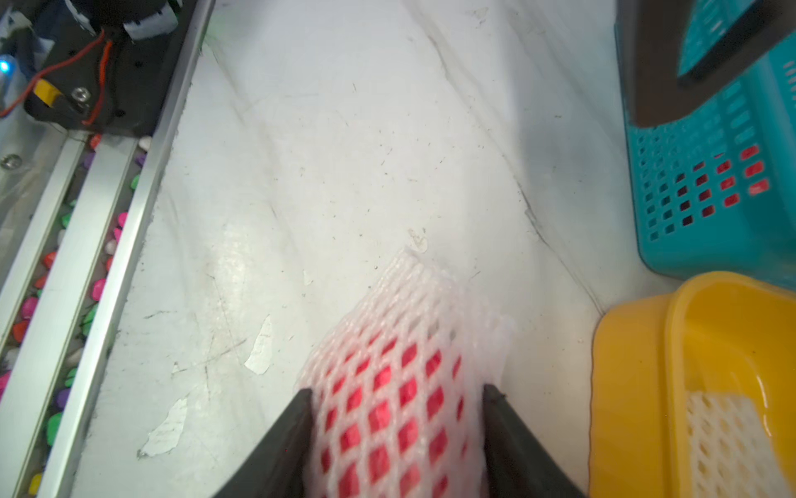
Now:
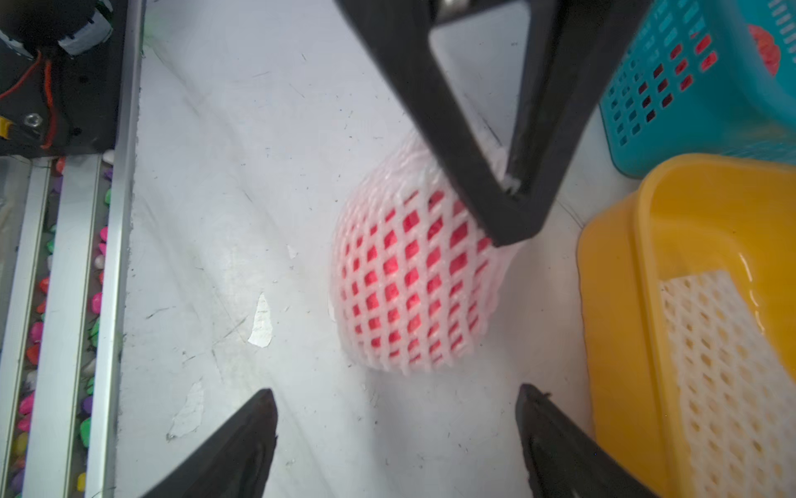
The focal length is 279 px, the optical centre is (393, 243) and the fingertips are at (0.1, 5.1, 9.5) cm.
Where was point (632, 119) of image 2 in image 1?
[666, 216]
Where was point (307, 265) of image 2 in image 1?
[319, 295]
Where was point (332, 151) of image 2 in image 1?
[365, 184]
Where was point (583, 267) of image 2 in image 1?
[599, 358]
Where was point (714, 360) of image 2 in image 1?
[731, 496]
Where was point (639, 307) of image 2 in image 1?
[660, 424]
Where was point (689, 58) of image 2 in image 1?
[737, 177]
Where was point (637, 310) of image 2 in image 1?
[657, 426]
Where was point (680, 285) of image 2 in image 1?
[699, 404]
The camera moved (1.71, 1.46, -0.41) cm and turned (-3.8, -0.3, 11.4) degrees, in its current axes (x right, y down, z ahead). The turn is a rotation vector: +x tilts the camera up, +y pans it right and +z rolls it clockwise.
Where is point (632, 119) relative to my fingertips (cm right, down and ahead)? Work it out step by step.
Same point in image 1: (666, 216)
Lens distortion: small
Without the rotation = (666, 216) rotated by (3.8, 0.3, -11.4) degrees = (660, 142)
Shift in x = 660 − 632 = 28 px
Pixels from centre = 660 − 393 = 267 px
Depth = (focal length × move right − pixels from centre × move ahead) / shift = (279 × 1.71 − 267 × (-0.41)) / 28 = (477.09 − (-109.47)) / 28 = 586.56 / 28 = 20.9 cm
Right of the camera ≈ 17.9 cm
Down from the camera ≈ -8.6 cm
From the fingertips = (right, down, depth) − fingertips = (17.9, -8.6, 20.9) − (0.1, 5.1, 9.5) = (17.8, -13.7, 11.4) cm
If I closed now, would that point be between the fingertips? no
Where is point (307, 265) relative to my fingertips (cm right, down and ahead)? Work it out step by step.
Same point in image 1: (319, 295)
Lens distortion: small
Without the rotation = (319, 295) rotated by (3.8, 0.3, -11.4) degrees = (331, 289)
Shift in x = 331 − 307 = 24 px
Pixels from centre = 331 − 393 = -62 px
Depth = (focal length × move right − pixels from centre × move ahead) / shift = (279 × 1.71 − (-62) × (-0.41)) / 24 = (477.09 − 25.42) / 24 = 451.67 / 24 = 18.8 cm
Right of the camera = (x − centre x) × depth / focal length = (307 − 393) × 18.8 / 279 = -5.8 cm
Down from the camera = (y − centre y) × depth / focal length = (265 − 243) × 18.8 / 279 = 1.5 cm
From the fingertips = (right, down, depth) − fingertips = (-5.8, 1.5, 18.8) − (0.1, 5.1, 9.5) = (-5.9, -3.6, 9.3) cm
If I closed now, would that point be between the fingertips? no
